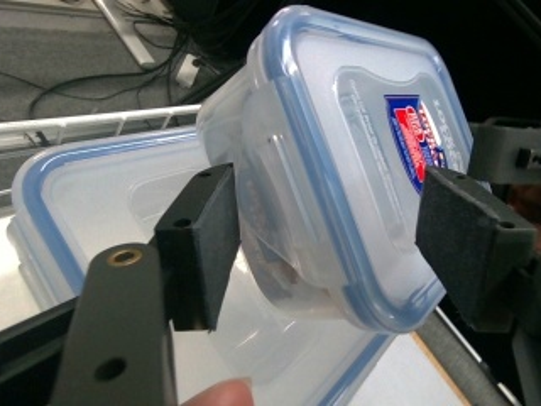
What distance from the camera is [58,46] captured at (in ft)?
4.783

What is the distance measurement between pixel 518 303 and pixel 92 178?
126mm

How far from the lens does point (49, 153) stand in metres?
0.124

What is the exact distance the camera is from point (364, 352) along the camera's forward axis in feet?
0.468

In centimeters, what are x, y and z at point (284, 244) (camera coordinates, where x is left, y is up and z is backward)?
(-0.4, -1.2, -10.8)

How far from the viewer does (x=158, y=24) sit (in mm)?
1834

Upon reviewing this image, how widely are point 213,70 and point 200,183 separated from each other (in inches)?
69.73

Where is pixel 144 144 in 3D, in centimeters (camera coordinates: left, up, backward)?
(4.8, 2.2, -14.6)

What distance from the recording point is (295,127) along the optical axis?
0.096 meters

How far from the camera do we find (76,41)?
1.522 metres

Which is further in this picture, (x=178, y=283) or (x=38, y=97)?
(x=38, y=97)

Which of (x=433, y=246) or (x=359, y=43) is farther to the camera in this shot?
(x=359, y=43)

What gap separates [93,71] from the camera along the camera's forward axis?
4.823 ft

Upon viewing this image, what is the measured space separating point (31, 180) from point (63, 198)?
0.033ft

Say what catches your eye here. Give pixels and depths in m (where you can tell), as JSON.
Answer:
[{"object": "small container", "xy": [352, 159]}, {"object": "larger container", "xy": [80, 195], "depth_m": 0.121}]

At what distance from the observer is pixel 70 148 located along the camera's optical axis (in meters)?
0.129

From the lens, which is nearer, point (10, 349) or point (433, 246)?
point (10, 349)

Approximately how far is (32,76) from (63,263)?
1.488 m
